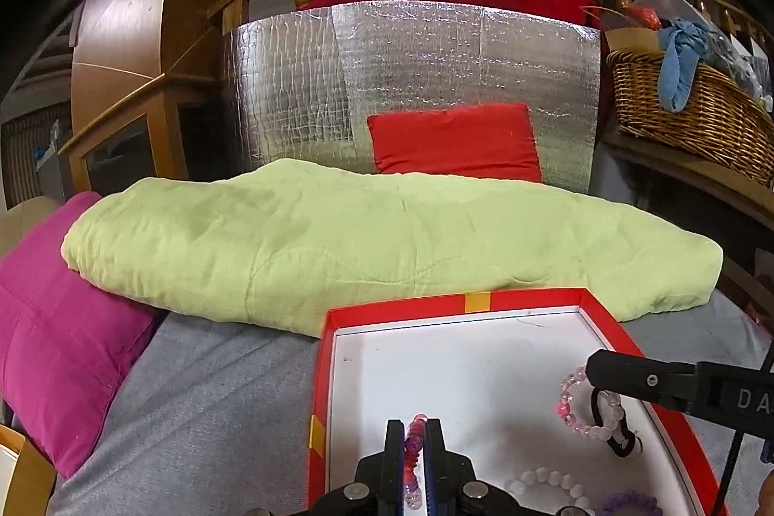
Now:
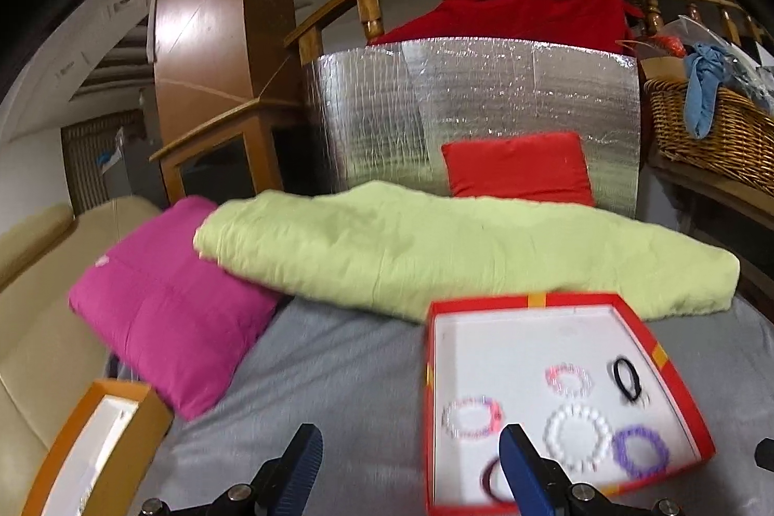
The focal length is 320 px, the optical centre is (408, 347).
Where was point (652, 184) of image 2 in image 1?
[605, 163]
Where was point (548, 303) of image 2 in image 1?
[492, 305]
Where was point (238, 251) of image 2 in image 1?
[96, 259]
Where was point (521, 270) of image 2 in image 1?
[454, 260]
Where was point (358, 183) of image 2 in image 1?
[267, 163]
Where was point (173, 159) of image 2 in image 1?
[80, 151]
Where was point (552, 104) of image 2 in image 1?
[499, 73]
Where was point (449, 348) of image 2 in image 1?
[351, 377]
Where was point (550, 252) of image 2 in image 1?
[494, 234]
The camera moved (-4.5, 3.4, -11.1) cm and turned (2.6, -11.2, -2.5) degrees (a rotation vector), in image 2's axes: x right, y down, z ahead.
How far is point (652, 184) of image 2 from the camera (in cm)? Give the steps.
Match in image 1: (605, 163)
Lens distortion: too large to triangulate
Estimated depth ≈ 73.1 cm
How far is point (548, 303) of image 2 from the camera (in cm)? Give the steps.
Match in image 1: (492, 305)
Lens distortion: too large to triangulate
Estimated depth ≈ 39.2 cm
